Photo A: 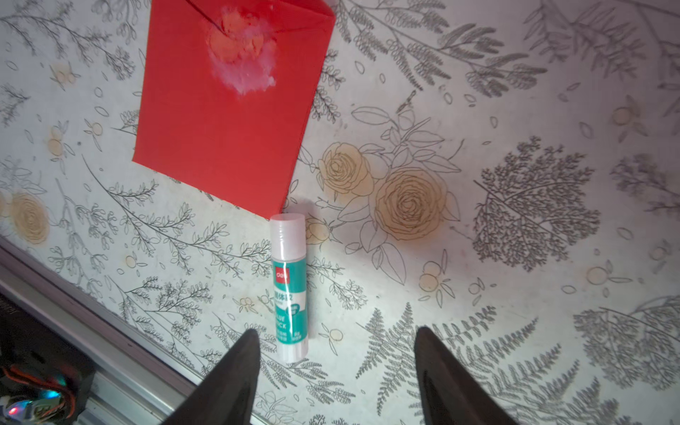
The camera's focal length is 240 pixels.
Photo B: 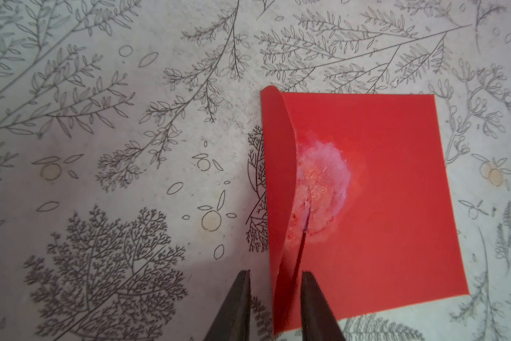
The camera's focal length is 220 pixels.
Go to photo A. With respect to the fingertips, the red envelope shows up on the left side of the frame.
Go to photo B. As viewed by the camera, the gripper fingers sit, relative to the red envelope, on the left.
